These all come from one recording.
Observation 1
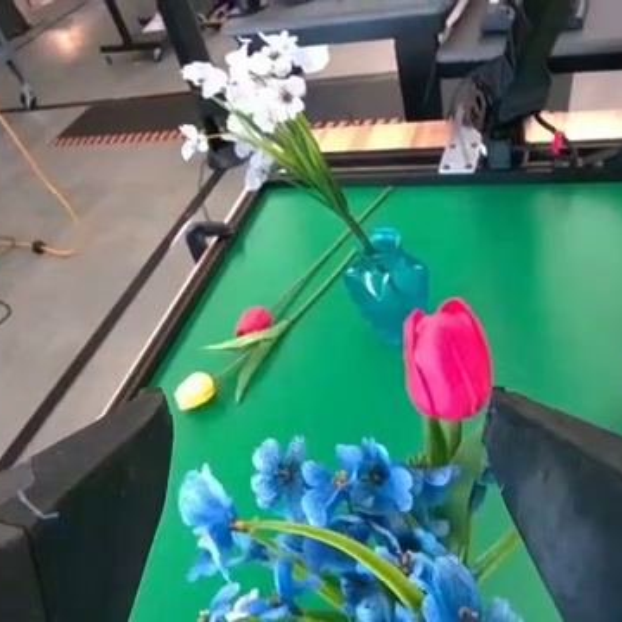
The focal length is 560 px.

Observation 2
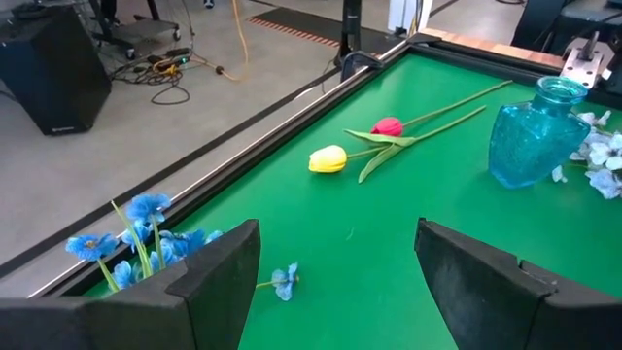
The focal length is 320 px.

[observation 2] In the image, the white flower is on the right.
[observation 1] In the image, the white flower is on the left.
